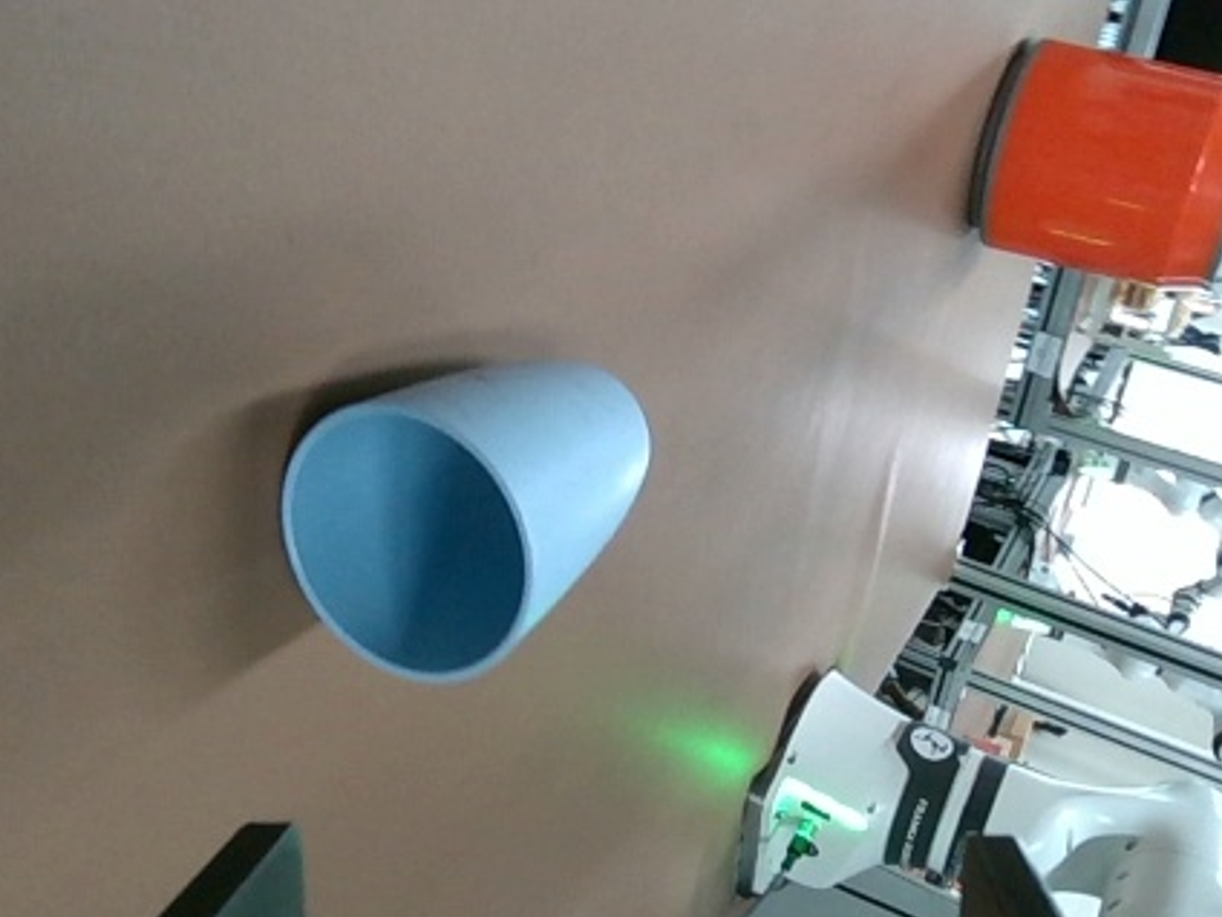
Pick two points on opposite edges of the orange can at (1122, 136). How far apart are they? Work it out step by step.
Physical size ≈ 17.3 cm
Edges: (1094, 272), (1139, 58)
Size in the image = sqrt((1139 - 1094)^2 + (272 - 58)^2) = 219 px
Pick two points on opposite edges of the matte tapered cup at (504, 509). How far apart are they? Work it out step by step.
Physical size ≈ 11.3 cm
Edges: (297, 578), (647, 462)
Size in the image = sqrt((647 - 297)^2 + (578 - 462)^2) = 369 px
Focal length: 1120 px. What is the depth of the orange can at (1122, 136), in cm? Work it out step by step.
Distance = focal length * physical size / size in the image = 1120 * 17.3 / 219 = 88.5 cm
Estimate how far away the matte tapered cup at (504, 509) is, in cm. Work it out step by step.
Distance = focal length * physical size / size in the image = 1120 * 11.3 / 369 = 34.3 cm
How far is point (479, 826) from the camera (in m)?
0.474
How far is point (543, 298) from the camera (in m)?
0.389
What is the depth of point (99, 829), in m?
0.275
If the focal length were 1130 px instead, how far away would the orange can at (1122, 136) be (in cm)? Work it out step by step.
Distance = focal length * physical size / size in the image = 1130 * 17.3 / 219 = 89.3 cm
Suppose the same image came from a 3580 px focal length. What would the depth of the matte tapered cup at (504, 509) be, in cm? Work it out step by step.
Distance = focal length * physical size / size in the image = 3580 * 11.3 / 369 = 109.6 cm
